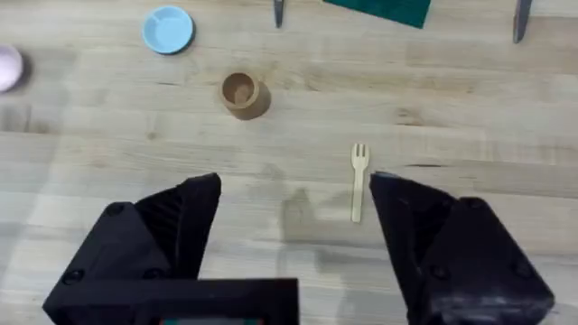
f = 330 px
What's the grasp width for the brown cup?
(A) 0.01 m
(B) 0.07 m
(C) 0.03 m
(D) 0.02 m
B
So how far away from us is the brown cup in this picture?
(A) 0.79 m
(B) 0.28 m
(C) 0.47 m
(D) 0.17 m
C
